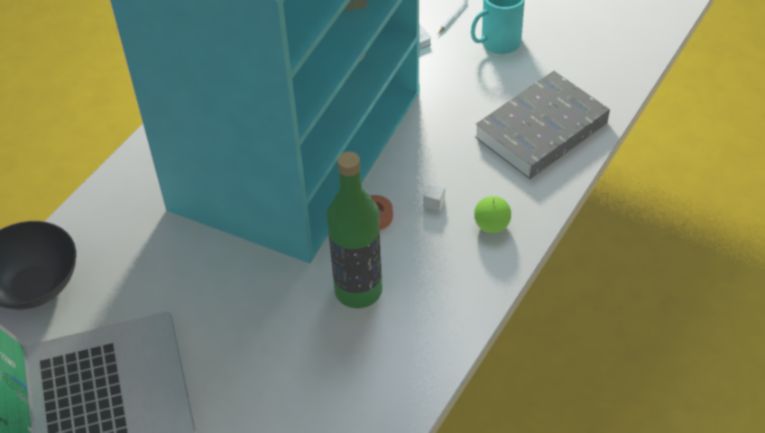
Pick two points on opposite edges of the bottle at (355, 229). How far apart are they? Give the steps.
True span ~ 7.3 cm
Edges: (328, 231), (379, 228)
Span in pixels = sqrt((379 - 328)**2 + (231 - 228)**2) = 51 px
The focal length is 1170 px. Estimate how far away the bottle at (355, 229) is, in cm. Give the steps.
Depth = focal length * true span / span in pixels = 1170 * 7.3 / 51 = 167.5 cm
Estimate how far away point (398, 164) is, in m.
2.013
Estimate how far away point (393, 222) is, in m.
1.931
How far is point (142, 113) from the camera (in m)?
1.782
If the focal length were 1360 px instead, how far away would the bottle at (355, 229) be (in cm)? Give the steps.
Depth = focal length * true span / span in pixels = 1360 * 7.3 / 51 = 194.7 cm
